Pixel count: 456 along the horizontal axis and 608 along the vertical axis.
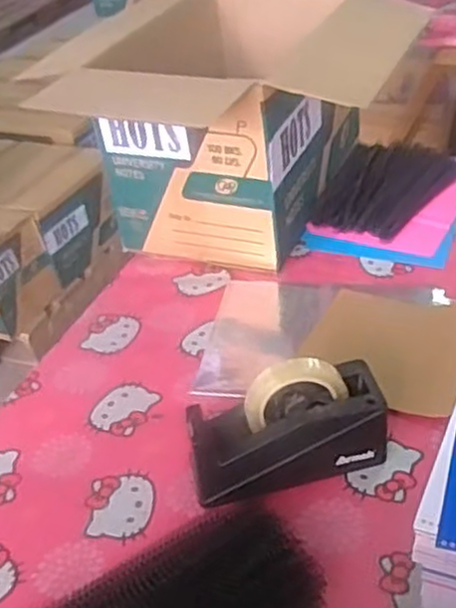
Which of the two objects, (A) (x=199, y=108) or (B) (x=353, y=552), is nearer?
(B) (x=353, y=552)

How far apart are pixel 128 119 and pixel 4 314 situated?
5.013 feet

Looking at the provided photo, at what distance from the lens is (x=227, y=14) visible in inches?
52.87

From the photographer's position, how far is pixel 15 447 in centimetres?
85.9

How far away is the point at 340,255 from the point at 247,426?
1.437 feet

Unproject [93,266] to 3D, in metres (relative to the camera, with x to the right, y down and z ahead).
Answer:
(-0.497, -0.141, 2.699)

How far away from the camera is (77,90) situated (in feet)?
3.176

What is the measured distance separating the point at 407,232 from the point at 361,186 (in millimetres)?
132

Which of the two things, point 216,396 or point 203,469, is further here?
point 216,396

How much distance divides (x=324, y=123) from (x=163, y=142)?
0.943ft

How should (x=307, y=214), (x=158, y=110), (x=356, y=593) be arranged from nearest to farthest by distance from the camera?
(x=356, y=593), (x=158, y=110), (x=307, y=214)

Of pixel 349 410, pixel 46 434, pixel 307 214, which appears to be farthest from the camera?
pixel 307 214

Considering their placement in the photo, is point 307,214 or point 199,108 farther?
point 307,214

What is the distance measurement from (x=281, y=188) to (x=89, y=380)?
14.62 inches

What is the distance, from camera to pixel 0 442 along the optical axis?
34.16 inches

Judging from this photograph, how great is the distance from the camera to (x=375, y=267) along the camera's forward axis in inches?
41.47

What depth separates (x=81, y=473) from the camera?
2.680 ft

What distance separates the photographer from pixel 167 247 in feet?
3.765

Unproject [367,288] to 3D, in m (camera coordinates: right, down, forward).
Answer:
(0.206, -0.024, 1.037)

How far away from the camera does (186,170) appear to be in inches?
40.17

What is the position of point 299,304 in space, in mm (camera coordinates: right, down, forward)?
(107, 0, 1059)

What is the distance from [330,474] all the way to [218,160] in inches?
18.24

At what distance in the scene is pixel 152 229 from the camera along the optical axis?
3.708 feet
